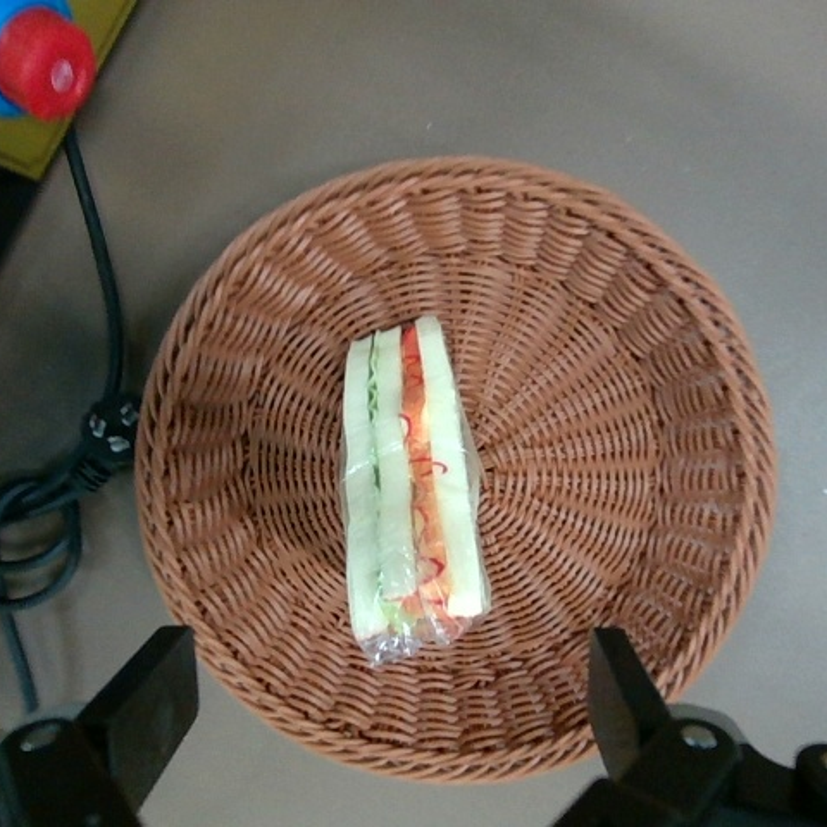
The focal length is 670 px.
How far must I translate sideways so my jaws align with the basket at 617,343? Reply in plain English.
My estimate is 99 mm right.
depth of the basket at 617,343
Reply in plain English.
About 338 mm from the camera.
